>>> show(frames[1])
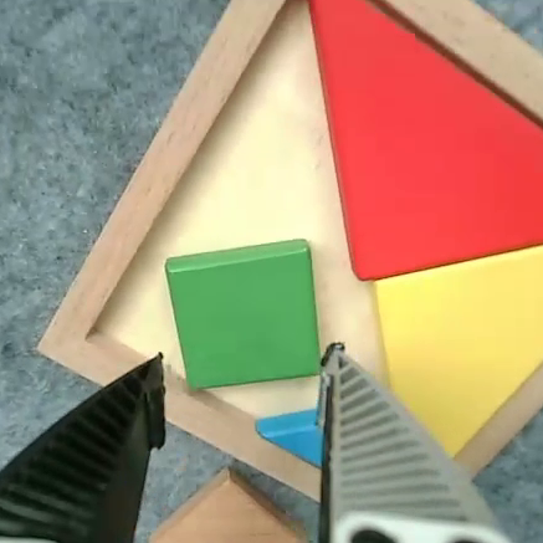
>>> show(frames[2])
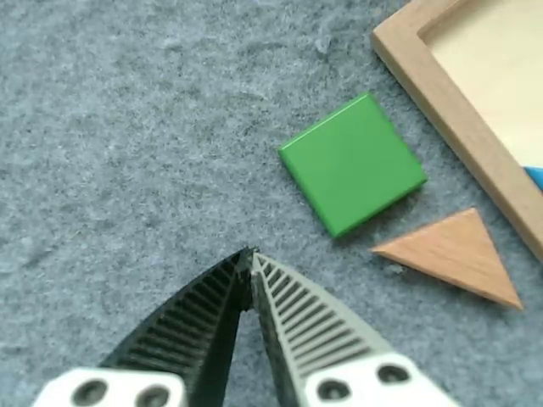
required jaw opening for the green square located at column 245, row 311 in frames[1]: 3.5 cm
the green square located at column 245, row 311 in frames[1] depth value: 13.8 cm
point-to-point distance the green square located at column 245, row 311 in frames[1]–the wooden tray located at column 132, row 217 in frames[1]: 3.6 cm
